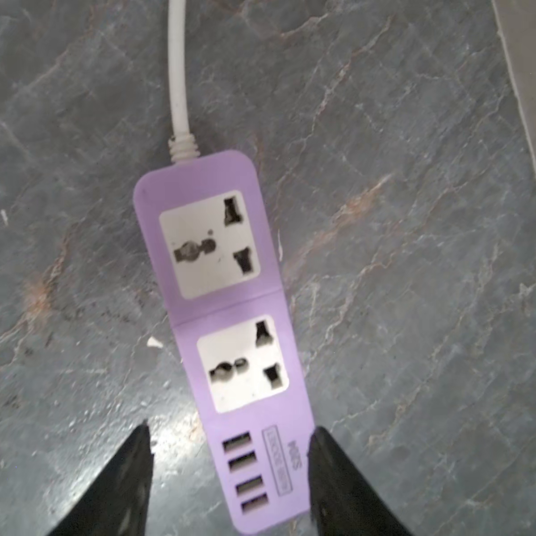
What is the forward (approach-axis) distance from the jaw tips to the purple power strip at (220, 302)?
1.7 in
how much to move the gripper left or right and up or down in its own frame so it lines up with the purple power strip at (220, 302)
0.1 in to the left and 0.8 in up
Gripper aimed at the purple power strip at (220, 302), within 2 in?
yes
